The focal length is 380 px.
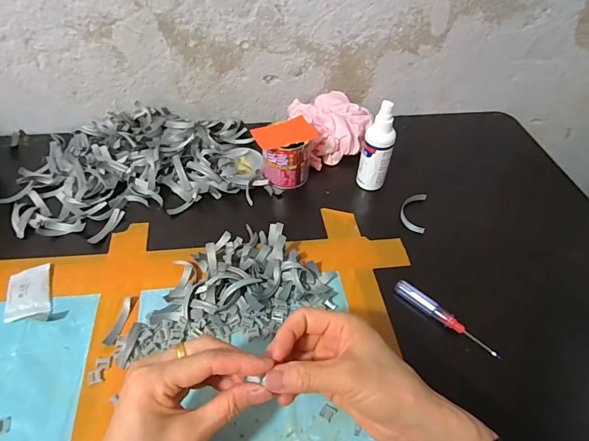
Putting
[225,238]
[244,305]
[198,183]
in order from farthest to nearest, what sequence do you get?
[198,183], [225,238], [244,305]

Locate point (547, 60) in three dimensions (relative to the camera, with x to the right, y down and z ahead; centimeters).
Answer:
(43.8, -27.8, 64.0)

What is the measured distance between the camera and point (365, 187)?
1.763 ft

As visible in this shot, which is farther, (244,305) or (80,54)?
(80,54)

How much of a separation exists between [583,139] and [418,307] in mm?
661

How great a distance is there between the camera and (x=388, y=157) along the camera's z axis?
49.8 cm

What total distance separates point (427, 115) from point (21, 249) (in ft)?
2.136

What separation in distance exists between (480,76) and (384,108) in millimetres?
302

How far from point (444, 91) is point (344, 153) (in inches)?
9.33

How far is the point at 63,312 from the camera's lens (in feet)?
1.301

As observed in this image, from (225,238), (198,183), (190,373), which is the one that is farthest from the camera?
(198,183)

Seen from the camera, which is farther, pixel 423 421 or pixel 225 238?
pixel 225 238

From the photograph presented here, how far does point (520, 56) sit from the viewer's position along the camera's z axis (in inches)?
24.64

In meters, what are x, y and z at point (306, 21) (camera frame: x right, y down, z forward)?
(0.017, -0.284, 0.535)

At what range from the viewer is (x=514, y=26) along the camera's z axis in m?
0.585

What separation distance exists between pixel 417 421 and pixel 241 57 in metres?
0.514

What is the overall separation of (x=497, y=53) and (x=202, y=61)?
0.478 metres

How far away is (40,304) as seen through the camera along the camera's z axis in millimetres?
398

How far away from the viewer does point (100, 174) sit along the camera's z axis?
1.710ft

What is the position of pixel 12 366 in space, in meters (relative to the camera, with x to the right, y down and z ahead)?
(-0.265, 0.138, 0.360)

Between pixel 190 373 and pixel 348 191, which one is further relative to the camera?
pixel 348 191

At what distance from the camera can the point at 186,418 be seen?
24.8cm

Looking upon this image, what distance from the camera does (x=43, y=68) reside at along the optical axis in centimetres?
53.9
